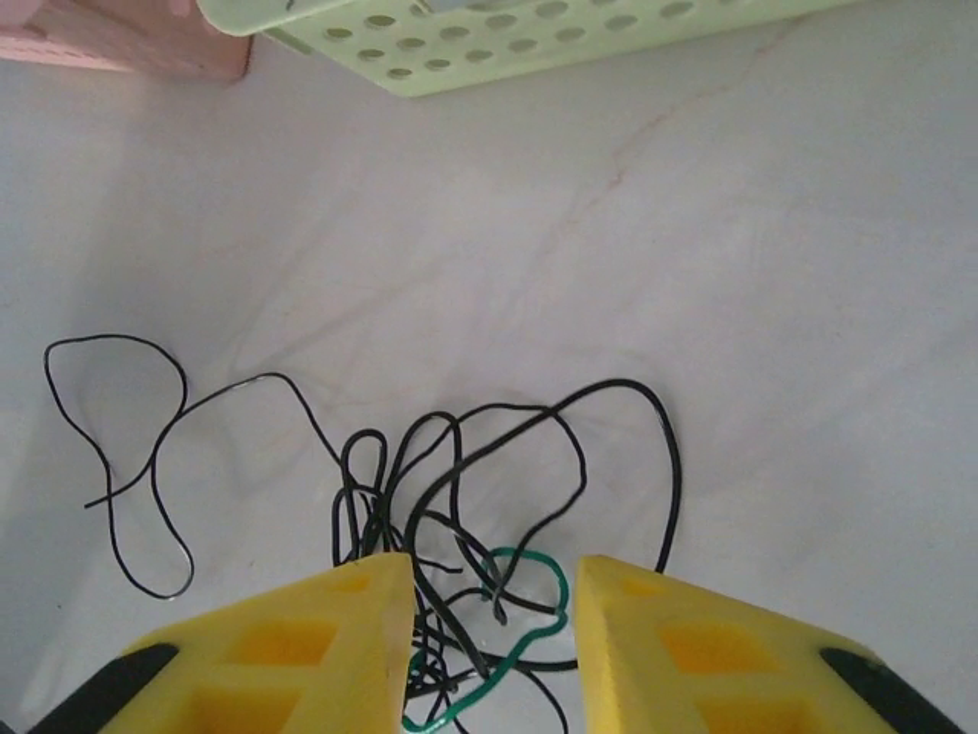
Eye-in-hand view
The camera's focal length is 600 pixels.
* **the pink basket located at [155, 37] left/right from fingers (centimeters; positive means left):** +12
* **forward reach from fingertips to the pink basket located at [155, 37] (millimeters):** 179
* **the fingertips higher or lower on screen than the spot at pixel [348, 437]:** lower
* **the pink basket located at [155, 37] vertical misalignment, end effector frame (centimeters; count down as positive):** -8
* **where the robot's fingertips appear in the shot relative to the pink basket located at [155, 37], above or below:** below
